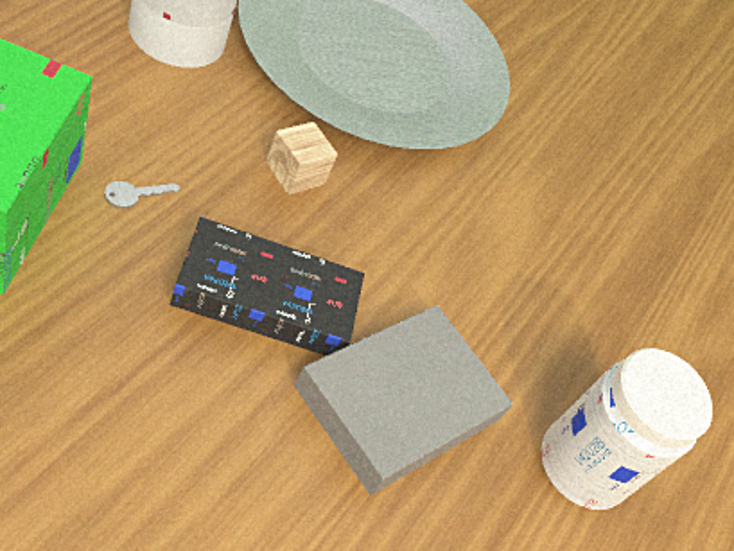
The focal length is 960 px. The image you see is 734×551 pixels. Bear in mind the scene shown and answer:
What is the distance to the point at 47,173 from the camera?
0.593m

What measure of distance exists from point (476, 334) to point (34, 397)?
1.009 ft

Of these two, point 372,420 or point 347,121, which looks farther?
point 347,121

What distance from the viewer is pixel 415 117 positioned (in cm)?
80.9

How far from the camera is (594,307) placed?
757 millimetres

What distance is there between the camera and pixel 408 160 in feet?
2.578

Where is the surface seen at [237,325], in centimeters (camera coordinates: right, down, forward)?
(-8.5, 3.3, 63.5)

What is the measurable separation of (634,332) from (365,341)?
0.807ft

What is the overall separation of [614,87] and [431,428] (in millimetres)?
479

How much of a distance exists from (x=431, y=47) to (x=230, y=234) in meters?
0.322

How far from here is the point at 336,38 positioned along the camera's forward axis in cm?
83.9

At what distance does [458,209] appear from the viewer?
77.2cm

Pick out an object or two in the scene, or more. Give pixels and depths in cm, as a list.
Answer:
- jar [627, 429]: 57.3 cm
- plate [374, 47]: 84.9 cm

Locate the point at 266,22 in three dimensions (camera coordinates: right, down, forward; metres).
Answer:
(-0.082, -0.206, 0.809)

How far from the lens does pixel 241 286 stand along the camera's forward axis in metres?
0.628

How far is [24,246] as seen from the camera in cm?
60.3
